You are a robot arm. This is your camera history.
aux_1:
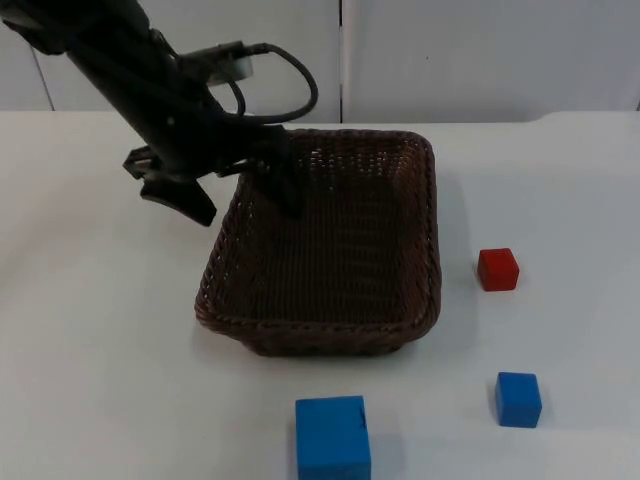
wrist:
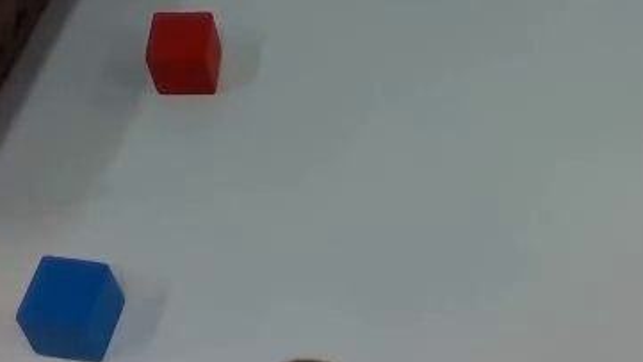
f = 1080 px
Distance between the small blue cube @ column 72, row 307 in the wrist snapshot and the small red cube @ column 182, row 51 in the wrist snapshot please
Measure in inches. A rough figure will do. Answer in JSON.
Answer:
{"value_in": 6}
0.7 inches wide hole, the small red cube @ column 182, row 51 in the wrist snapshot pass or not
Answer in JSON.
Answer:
{"value": false}
